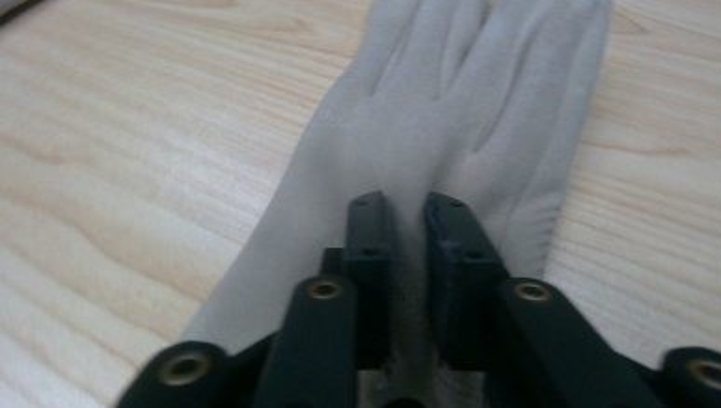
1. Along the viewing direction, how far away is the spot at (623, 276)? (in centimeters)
about 11.4 centimeters
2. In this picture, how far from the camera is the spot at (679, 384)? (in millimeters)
about 52 millimeters
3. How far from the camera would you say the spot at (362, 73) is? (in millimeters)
about 149 millimeters
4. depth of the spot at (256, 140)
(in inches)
about 5.4 inches
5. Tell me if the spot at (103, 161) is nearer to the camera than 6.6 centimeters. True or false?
false
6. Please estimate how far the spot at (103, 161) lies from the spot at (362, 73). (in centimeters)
about 9.2 centimeters
